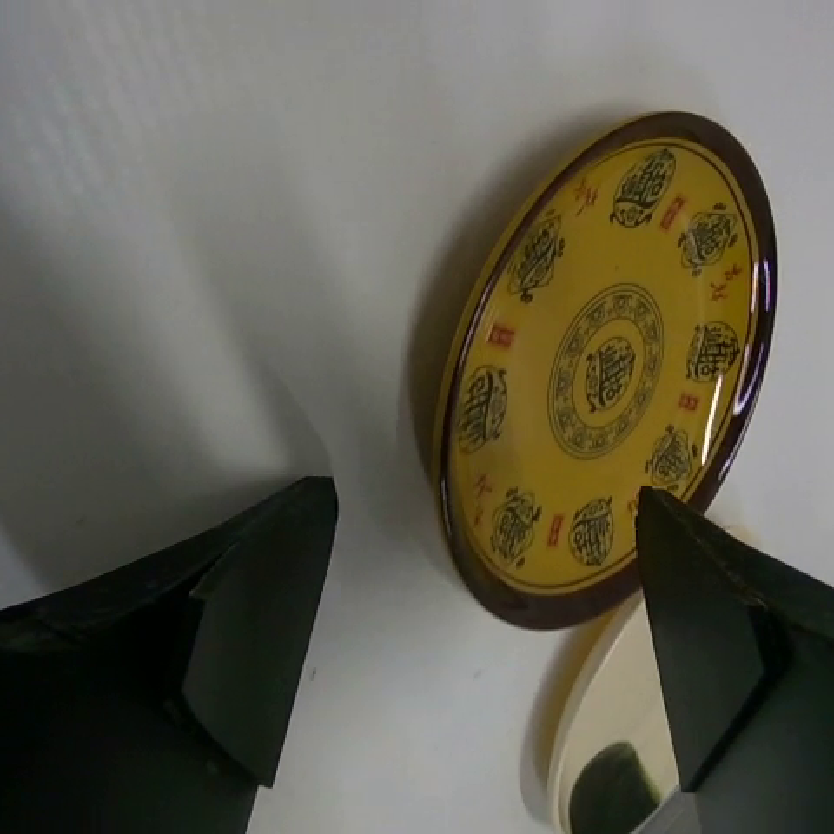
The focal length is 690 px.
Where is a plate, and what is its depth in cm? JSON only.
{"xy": [605, 365], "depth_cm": 20.3}
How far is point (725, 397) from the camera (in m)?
0.25
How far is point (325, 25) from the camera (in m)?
0.12
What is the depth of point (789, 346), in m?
0.30
